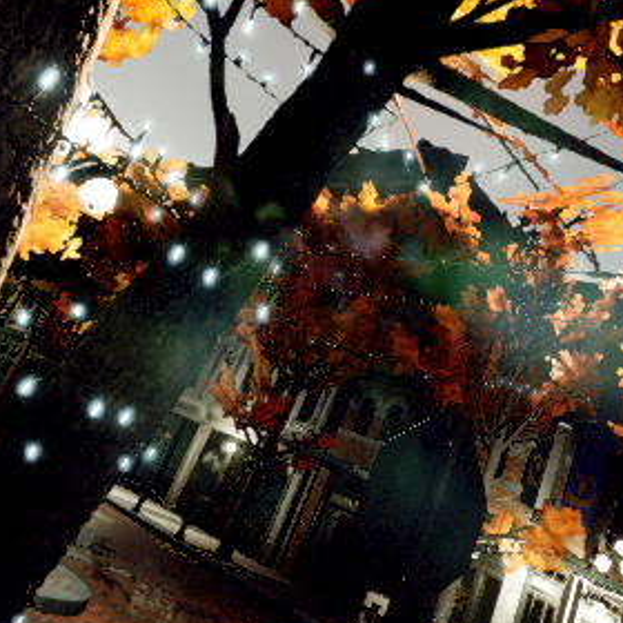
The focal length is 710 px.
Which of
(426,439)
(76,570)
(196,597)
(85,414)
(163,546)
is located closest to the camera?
(85,414)

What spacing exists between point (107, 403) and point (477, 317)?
14.4m

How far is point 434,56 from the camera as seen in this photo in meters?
1.98

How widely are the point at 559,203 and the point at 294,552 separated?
63.8 ft

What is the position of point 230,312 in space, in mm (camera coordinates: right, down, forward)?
(-177, -7, 1564)

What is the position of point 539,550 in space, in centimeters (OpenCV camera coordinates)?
(461, 471, 1511)

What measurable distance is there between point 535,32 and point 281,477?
70.0 feet

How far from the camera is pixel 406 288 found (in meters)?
23.1

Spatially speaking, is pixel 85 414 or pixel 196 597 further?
pixel 196 597

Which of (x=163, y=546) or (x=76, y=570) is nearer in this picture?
(x=76, y=570)

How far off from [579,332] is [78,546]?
35.7ft

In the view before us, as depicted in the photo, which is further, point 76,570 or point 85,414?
point 76,570

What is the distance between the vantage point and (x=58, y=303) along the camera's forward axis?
24.9m

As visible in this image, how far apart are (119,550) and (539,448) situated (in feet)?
31.3

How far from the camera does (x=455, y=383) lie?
50.2 ft

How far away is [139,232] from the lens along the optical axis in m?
24.7

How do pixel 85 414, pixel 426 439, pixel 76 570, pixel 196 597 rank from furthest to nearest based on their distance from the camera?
1. pixel 196 597
2. pixel 76 570
3. pixel 426 439
4. pixel 85 414

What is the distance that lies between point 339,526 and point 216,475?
16.9ft

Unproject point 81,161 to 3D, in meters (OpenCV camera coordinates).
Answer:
(-1.54, -1.03, 4.68)

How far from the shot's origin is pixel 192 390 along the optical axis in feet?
90.5

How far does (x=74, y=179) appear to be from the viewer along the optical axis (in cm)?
4452

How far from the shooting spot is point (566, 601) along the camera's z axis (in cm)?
1867

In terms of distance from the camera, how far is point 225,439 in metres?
24.8
